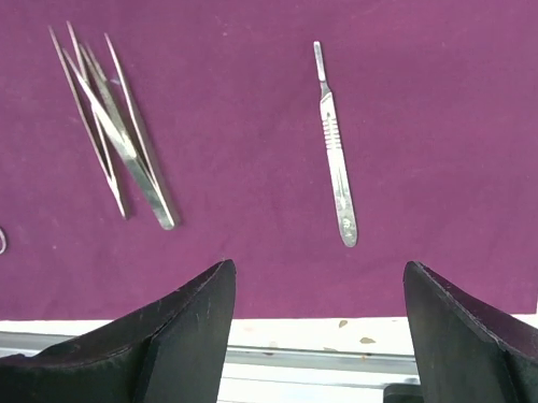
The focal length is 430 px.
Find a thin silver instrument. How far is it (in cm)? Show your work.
Position in the image: (331, 135)
Opposite edges: (317, 41), (351, 247)
Size in pixels = sqrt((351 - 317)**2 + (247 - 41)**2) = 209 px
True size ~ 13.6 cm
Distance from the camera = focal length * true size / size in pixels = 430 * 13.6 / 209 = 28.0 cm
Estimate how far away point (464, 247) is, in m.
0.291
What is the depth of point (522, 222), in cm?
27.8
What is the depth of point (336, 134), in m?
0.267
